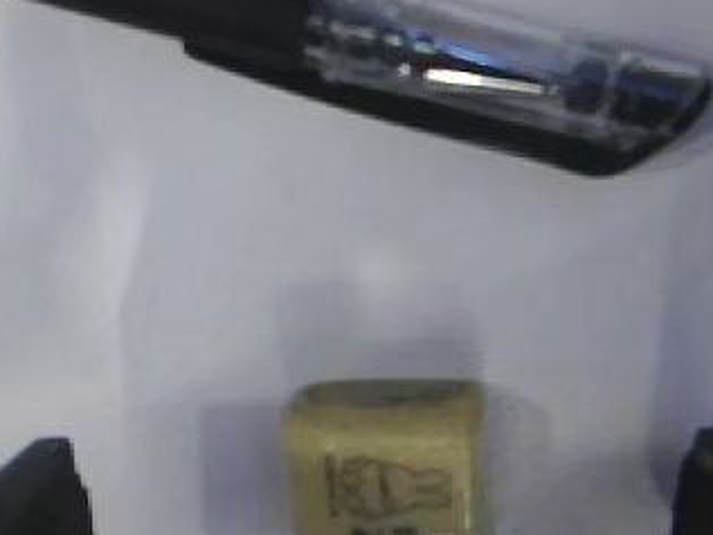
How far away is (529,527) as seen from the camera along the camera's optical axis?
132mm

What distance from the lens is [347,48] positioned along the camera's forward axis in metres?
0.11

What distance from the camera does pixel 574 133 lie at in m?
0.11

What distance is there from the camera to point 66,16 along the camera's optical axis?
119mm

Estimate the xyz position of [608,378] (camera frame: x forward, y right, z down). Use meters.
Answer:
(0.123, 0.028, 0.012)

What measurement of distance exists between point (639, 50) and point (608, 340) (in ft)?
0.11

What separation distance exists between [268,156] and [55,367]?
4.0 cm

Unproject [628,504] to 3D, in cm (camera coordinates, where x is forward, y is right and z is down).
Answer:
(12.9, 3.2, 2.8)

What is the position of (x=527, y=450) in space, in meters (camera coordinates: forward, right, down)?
(0.129, 0.020, 0.021)

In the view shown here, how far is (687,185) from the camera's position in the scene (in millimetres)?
113

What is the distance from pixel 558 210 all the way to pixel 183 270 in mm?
44

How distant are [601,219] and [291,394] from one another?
4.2cm

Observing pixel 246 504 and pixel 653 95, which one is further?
pixel 246 504

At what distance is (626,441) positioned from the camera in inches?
4.95

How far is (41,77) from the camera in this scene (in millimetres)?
122

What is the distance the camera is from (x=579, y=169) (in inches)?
4.30

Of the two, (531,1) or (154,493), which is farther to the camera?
(154,493)

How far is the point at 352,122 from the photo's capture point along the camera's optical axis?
0.12 m

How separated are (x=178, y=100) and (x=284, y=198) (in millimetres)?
16

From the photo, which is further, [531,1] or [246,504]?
[246,504]
